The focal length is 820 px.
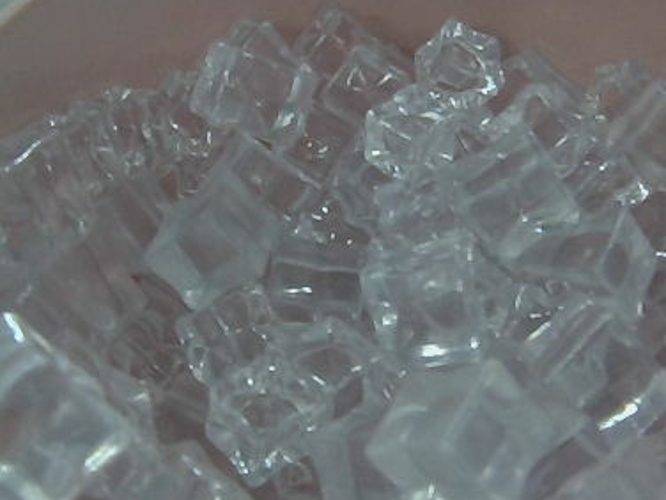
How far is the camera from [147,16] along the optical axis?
21.5 centimetres

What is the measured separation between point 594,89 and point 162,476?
14.4 centimetres

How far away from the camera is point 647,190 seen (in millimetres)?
189

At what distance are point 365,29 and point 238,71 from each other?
4.1 cm

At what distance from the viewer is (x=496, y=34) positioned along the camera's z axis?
0.227 meters

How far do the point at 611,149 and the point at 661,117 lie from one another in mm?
14

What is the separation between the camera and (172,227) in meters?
0.187

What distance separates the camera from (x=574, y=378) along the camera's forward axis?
5.94 inches

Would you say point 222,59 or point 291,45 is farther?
point 291,45

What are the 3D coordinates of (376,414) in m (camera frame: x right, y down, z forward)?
(0.008, 0.032, 0.159)

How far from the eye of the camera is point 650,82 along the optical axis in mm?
202

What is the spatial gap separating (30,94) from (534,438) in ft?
0.448

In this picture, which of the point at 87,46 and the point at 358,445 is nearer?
the point at 358,445

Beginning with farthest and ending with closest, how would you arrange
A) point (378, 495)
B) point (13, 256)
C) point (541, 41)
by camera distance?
point (541, 41) > point (13, 256) > point (378, 495)

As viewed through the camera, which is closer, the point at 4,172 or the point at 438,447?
the point at 438,447

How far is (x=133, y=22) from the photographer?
0.213 meters

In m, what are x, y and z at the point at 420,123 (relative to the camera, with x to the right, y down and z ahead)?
(0.022, -0.031, 0.202)

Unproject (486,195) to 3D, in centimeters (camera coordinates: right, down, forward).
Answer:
(3.5, -1.2, 18.5)

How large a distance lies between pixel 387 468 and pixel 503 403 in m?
0.024

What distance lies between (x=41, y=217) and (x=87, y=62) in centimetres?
5.1

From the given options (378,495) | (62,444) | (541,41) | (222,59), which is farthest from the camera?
(541,41)

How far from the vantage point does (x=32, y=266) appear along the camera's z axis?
16.7cm

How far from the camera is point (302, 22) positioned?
0.752 ft
